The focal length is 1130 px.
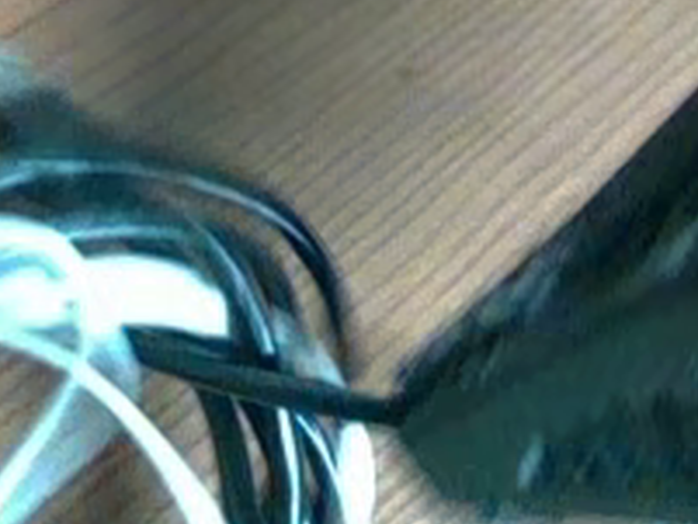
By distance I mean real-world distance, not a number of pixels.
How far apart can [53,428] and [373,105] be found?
0.329 ft

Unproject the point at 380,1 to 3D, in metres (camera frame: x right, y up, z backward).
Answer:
(0.006, 0.058, -0.256)

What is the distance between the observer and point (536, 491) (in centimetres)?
13.8

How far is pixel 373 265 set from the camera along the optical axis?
237 mm

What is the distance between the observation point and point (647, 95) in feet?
0.953

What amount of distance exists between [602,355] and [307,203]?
0.121 meters

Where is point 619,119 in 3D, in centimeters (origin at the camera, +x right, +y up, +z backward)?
(6.4, 3.4, -28.3)

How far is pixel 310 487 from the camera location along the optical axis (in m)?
0.187

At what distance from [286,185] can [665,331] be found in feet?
0.420

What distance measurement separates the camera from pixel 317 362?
220 millimetres

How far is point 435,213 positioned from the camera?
0.249 m

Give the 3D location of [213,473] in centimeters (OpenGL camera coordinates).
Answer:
(-2.5, -3.9, -20.4)

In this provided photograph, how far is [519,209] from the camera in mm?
261

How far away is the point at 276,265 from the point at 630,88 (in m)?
0.114

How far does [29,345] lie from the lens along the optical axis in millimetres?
182

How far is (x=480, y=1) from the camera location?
271 mm
